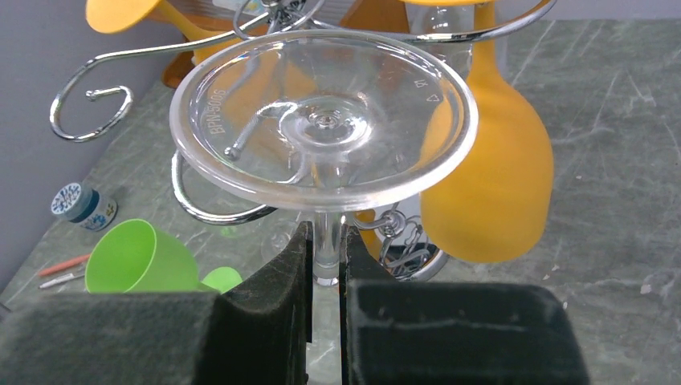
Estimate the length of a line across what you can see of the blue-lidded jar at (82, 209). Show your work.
Physical span ≈ 6.0 cm
Opposite edges: (77, 223), (91, 189)
Span in the image = √((91 − 77)² + (223 − 189)²) = 37 px
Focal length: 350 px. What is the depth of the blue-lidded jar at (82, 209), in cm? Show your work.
Distance from the camera = focal length × physical span ÷ span in the image = 350 × 6.0 ÷ 37 = 56.8 cm
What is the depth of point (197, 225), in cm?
55.0
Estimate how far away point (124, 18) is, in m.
0.198
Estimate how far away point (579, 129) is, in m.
0.435
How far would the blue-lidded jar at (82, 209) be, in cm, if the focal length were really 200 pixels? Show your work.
Distance from the camera = focal length × physical span ÷ span in the image = 200 × 6.0 ÷ 37 = 32.4 cm
